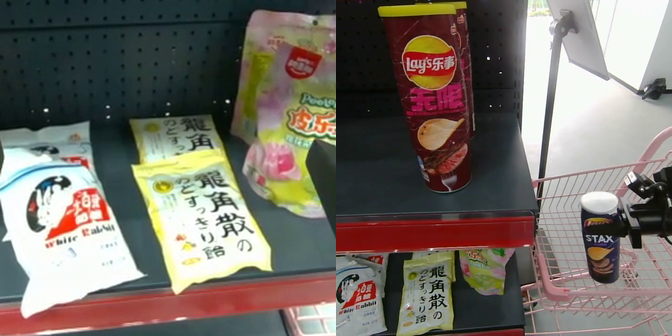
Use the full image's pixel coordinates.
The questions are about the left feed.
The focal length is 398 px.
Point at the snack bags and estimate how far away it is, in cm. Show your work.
Pixel: (201, 205)
Opposite edges: (156, 233), (245, 203)
Size in the image = √((245 − 156)² + (233 − 203)²) = 94 px
Physical size ≈ 10.6 cm
Distance from the camera = focal length × physical size / size in the image = 398 × 10.6 / 94 = 44.9 cm
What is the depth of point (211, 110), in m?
0.55
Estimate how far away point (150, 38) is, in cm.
46.6
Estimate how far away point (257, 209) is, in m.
0.46
